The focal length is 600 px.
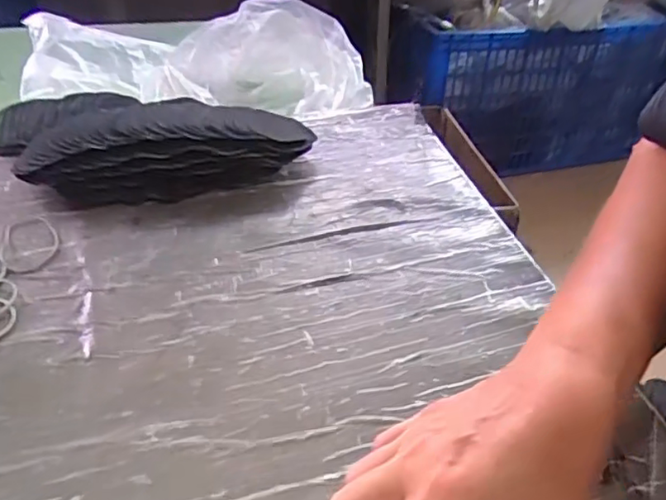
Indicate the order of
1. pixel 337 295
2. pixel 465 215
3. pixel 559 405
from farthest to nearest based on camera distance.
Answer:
pixel 465 215
pixel 337 295
pixel 559 405

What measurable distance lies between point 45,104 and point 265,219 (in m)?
0.243

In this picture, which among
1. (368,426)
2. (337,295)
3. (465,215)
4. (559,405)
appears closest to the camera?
(559,405)

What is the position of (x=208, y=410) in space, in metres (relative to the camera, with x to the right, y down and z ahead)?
(-0.071, 0.092, 0.355)

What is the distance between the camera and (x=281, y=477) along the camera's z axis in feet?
1.057

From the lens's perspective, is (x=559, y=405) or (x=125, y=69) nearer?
(x=559, y=405)

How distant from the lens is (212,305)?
0.421 m

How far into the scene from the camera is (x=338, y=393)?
1.194ft

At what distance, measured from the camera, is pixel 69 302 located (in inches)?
16.59

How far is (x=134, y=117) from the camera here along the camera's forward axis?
521 mm

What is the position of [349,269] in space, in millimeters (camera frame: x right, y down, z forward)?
(13, 14, 453)

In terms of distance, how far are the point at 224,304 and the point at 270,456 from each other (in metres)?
0.124

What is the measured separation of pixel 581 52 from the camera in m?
1.935

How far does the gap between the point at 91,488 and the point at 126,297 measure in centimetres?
14.0

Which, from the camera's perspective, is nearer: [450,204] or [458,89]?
[450,204]

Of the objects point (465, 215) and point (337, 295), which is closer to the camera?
point (337, 295)

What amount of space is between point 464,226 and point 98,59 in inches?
17.36

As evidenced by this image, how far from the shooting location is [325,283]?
43.9cm

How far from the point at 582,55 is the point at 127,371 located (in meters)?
1.971

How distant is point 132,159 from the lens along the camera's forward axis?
19.75 inches

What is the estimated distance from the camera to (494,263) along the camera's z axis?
1.491ft

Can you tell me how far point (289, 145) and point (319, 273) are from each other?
13.9 centimetres

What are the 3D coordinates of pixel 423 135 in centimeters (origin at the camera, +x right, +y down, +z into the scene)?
(9.3, -11.8, 61.2)
